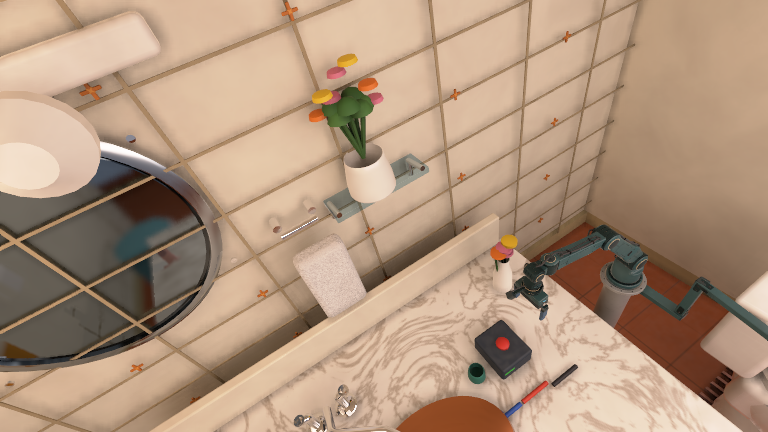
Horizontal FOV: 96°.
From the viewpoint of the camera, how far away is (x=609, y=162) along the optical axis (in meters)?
2.45

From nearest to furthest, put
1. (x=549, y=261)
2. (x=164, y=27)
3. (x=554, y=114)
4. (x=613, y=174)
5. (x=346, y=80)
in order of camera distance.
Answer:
1. (x=164, y=27)
2. (x=549, y=261)
3. (x=346, y=80)
4. (x=554, y=114)
5. (x=613, y=174)

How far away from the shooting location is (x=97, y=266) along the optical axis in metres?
1.13

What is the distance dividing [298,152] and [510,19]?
1042mm

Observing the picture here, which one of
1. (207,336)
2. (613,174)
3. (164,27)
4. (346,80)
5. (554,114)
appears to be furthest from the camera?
(613,174)

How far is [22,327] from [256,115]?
1.00 metres

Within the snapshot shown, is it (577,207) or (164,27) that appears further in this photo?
(577,207)

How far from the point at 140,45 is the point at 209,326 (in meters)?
1.15

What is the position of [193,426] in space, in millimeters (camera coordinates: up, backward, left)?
(-880, -1468, 797)

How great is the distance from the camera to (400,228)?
72.47 inches

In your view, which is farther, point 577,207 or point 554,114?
point 577,207

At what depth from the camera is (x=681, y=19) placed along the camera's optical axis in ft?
5.58

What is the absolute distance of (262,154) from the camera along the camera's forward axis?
48.85 inches

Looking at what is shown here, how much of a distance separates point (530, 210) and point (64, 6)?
7.989 feet

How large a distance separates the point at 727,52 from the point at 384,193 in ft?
5.69

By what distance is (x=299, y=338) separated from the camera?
1559mm

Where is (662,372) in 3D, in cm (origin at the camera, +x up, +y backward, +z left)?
(-60.4, -135.4, -107.4)

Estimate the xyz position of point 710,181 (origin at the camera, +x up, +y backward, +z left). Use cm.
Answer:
(19.2, -195.4, -181.8)

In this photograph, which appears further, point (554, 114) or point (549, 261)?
point (554, 114)

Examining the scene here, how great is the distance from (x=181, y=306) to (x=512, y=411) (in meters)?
1.36

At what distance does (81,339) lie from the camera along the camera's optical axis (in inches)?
48.89

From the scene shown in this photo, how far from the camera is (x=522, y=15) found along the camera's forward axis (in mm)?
1487

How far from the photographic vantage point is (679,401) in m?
1.28
